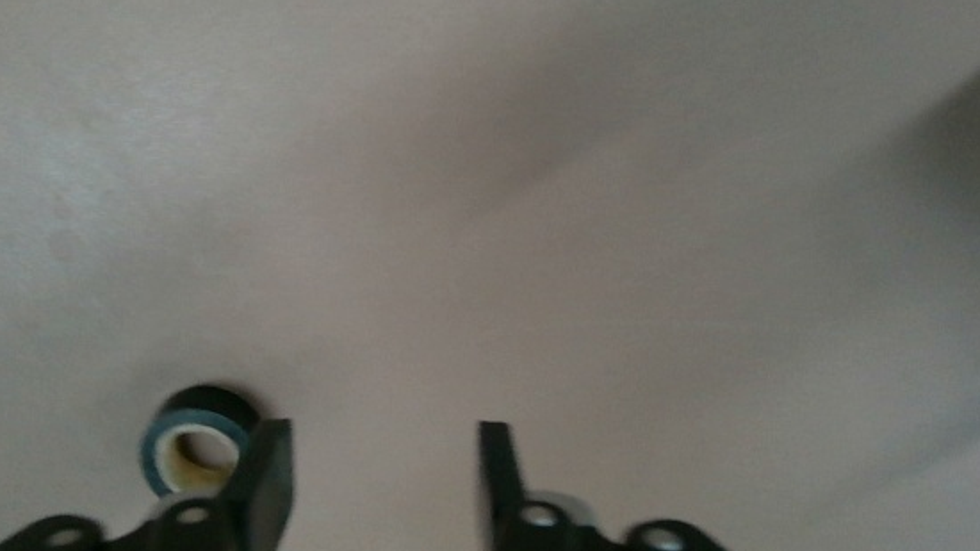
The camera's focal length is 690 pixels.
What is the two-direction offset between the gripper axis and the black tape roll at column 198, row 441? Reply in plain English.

The alignment correction needed for the black tape roll at column 198, row 441 in the gripper's own frame is 0.091 m left and 0.045 m down.

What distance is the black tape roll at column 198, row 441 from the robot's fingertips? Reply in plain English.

The black tape roll at column 198, row 441 lies roughly 0.172 m from the fingertips.

